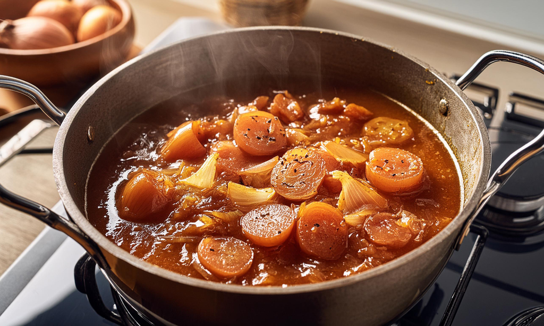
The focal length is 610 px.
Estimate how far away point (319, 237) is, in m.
0.399
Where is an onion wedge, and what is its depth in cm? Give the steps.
Location: (356, 194)
Opposite edges: (332, 177), (384, 207)
Size in pixels = sqrt((384 - 332)^2 + (207 - 177)^2) = 60 px
Physical size: about 4.2 cm
Depth = focal length * physical size / size in pixels = 610 * 4.2 / 60 = 42.7 cm
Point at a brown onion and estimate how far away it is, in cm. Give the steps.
Location: (97, 22)
Opposite edges: (77, 34), (117, 10)
Size in pixels = sqrt((117 - 77)^2 + (34 - 10)^2) = 47 px
Physical size: about 5.2 cm
Depth = focal length * physical size / size in pixels = 610 * 5.2 / 47 = 67.5 cm
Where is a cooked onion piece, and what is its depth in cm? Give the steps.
Location: (321, 231)
Opposite edges: (309, 204), (335, 258)
Size in pixels = sqrt((335 - 309)^2 + (258 - 204)^2) = 60 px
Physical size: about 4.0 cm
Depth = focal length * physical size / size in pixels = 610 * 4.0 / 60 = 40.7 cm
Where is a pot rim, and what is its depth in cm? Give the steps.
Location: (268, 290)
Opposite edges: (59, 192), (486, 179)
Size in pixels = sqrt((486 - 59)^2 + (192 - 179)^2) = 427 px
Physical size: about 24.5 cm
Depth = focal length * physical size / size in pixels = 610 * 24.5 / 427 = 35.0 cm
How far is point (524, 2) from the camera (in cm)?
75.6
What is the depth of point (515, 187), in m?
0.503
